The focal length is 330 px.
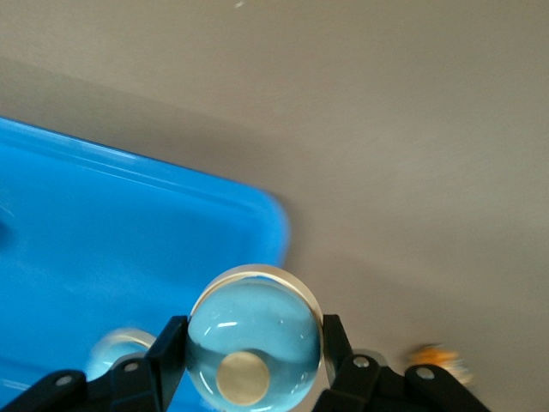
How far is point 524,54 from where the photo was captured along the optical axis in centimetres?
25.5

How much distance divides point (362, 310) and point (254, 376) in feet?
0.638

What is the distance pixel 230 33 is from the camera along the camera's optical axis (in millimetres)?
255

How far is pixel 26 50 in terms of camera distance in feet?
0.849

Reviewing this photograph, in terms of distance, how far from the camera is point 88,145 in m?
0.241

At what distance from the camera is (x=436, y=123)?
26.4cm

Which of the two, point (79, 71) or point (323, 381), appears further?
point (323, 381)

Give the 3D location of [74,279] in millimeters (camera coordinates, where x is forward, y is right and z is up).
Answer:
(289, -178, -63)

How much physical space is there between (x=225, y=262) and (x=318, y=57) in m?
0.182

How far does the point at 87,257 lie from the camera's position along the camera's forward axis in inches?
11.23

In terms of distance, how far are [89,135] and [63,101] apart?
0.033 meters

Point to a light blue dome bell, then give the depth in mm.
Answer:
(255,302), 132 mm

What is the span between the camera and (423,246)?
28.2 centimetres

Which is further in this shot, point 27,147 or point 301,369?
point 27,147

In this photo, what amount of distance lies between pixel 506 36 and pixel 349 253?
20.8 centimetres

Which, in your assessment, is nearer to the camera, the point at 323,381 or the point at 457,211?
the point at 457,211

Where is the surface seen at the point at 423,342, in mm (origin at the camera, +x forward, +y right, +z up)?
(297, 132, -122)

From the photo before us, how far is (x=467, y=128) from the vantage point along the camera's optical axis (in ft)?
0.868
